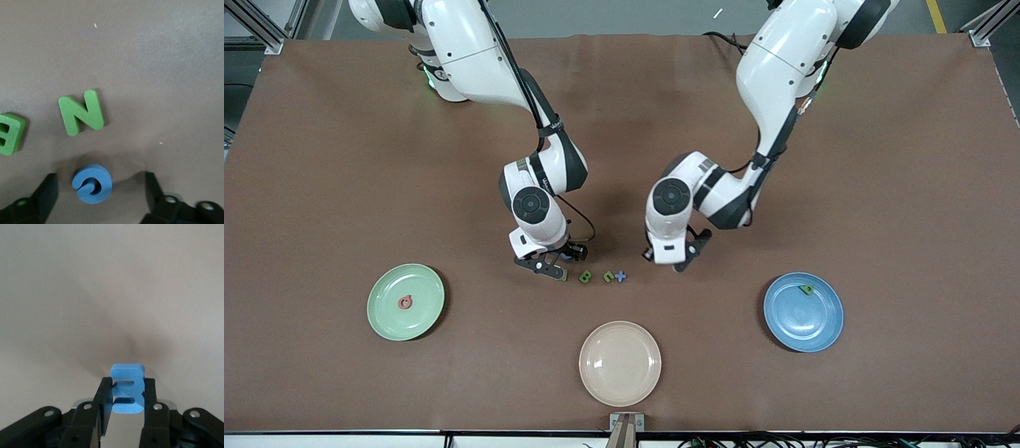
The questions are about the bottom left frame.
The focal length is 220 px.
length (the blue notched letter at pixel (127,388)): 0.036m
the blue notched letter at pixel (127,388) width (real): 0.023m
